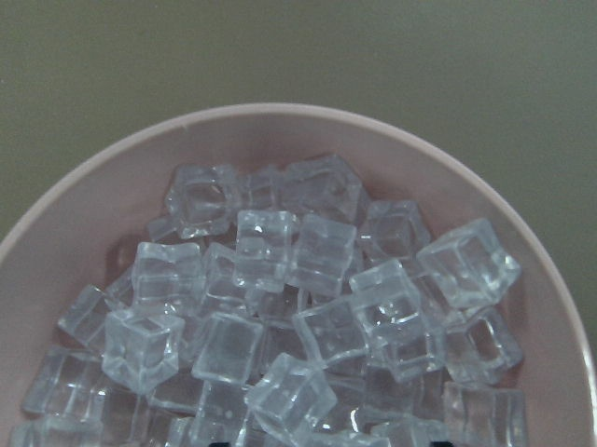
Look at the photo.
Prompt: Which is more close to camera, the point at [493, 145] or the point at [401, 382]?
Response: Looks like the point at [401, 382].

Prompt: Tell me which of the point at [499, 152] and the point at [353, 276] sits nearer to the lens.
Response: The nearer one is the point at [353, 276].

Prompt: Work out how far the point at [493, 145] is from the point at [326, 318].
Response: 15cm or so.

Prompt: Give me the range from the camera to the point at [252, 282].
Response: It's roughly 17cm from the lens.

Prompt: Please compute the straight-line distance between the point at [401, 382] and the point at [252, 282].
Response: My estimate is 7cm.

